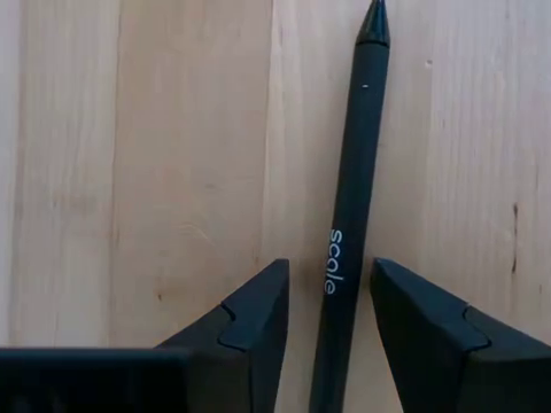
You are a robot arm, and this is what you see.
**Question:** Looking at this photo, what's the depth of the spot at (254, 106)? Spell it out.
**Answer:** one hundred two millimetres

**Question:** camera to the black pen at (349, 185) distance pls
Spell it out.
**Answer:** ninety-six millimetres

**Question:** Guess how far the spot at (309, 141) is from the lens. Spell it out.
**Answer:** one hundred millimetres

